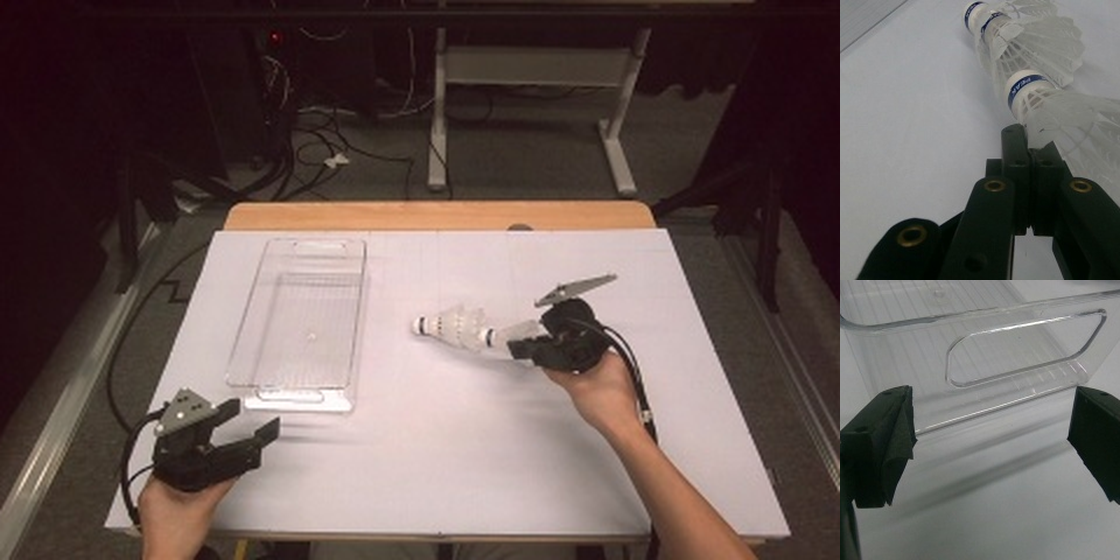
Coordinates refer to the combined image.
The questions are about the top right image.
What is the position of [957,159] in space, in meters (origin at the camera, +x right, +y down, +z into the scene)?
(-0.015, 0.013, 0.177)

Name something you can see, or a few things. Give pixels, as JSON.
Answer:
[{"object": "white shuttlecock", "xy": [1088, 127]}]

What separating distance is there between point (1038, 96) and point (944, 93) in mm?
107

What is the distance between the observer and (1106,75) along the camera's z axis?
17.2 cm

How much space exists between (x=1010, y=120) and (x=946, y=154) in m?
0.05

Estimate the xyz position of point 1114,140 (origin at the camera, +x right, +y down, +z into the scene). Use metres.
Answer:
(0.061, 0.000, 0.110)

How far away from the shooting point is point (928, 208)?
0.550 feet

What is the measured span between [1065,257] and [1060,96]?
0.222 feet

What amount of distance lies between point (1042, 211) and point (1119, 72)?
0.459ft

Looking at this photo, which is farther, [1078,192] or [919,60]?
[919,60]

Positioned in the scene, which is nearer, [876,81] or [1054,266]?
[1054,266]

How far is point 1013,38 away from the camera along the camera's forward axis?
0.15 meters

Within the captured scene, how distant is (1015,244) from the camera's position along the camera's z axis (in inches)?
5.74

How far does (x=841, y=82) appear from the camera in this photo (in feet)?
0.77

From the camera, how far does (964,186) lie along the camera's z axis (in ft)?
0.55

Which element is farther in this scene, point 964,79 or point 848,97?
point 848,97

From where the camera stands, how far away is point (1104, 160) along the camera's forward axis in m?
0.11

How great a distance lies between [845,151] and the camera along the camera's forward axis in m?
0.20
